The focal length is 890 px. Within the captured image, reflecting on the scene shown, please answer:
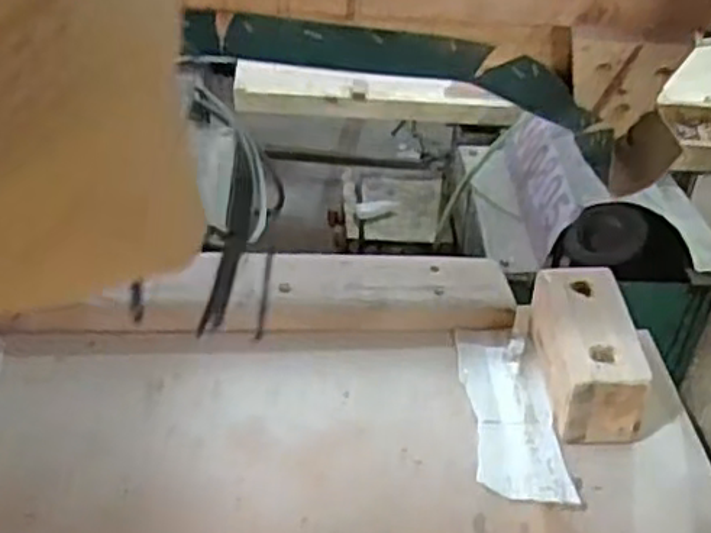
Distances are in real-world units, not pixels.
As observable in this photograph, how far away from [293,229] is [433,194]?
1.112m

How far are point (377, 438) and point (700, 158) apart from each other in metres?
0.858

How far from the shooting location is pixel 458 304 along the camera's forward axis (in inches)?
32.31

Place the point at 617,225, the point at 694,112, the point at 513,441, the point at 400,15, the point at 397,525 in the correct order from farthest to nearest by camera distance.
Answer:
the point at 694,112 → the point at 617,225 → the point at 513,441 → the point at 397,525 → the point at 400,15

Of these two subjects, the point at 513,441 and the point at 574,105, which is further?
the point at 513,441

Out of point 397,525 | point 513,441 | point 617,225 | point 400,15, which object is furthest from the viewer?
point 617,225

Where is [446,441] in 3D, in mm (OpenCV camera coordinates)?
(74, 142, 721)

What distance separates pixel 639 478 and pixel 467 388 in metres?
0.157

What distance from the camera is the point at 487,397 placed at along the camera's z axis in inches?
29.91

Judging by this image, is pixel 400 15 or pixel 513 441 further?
pixel 513 441

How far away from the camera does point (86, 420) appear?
2.352ft

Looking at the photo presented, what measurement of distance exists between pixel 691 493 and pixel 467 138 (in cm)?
94.8

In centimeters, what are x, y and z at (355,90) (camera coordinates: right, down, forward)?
(0.0, -29.1, 146.5)

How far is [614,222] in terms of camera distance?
1166mm

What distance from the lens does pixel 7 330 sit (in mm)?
786

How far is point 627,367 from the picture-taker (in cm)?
70.2

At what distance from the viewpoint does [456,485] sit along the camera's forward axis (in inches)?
27.08

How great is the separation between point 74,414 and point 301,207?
181.5 cm

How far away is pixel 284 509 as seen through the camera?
0.667m

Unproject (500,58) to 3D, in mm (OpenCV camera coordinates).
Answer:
(84, -121, 513)

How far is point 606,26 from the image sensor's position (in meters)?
0.468

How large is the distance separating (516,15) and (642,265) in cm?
83.5

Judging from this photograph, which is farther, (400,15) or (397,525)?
(397,525)
